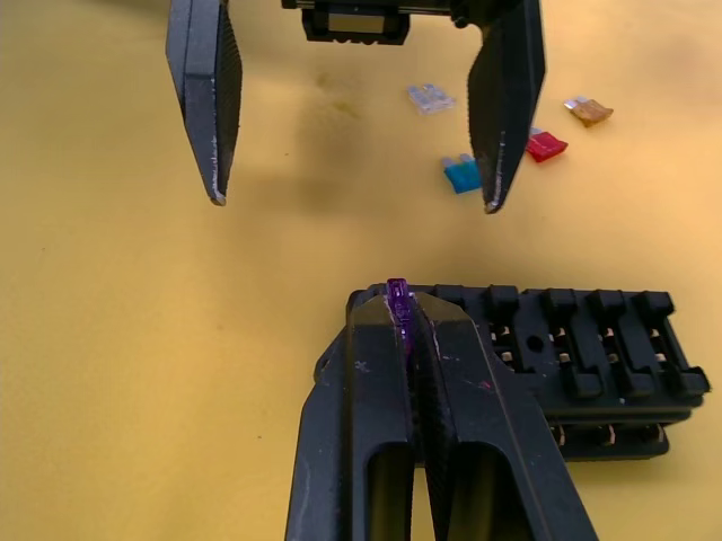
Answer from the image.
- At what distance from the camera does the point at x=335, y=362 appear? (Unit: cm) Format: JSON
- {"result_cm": 7.2}
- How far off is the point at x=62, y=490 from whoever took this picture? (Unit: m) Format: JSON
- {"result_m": 0.116}
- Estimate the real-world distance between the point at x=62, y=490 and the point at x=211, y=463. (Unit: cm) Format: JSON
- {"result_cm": 3.7}
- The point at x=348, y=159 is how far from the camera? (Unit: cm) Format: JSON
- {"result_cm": 19.3}
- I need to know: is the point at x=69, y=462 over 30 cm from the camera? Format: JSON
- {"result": false}
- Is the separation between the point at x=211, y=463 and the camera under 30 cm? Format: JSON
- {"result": true}
